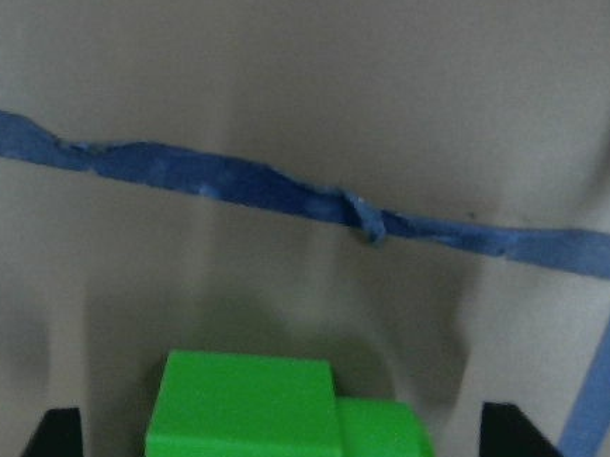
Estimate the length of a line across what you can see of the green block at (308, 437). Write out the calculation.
Real size ≈ 5.7 cm
Edges: (146, 437), (426, 437)
Apparent size = 426 − 146 = 280 px
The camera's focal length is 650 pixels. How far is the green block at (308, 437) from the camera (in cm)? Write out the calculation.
Depth = focal length × real size / apparent size = 650 × 5.7 / 280 = 13.2 cm
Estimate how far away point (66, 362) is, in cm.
15.7
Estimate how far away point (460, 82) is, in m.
0.13
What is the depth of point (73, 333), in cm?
15.5
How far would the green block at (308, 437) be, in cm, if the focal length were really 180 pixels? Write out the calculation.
Depth = focal length × real size / apparent size = 180 × 5.7 / 280 = 3.7 cm
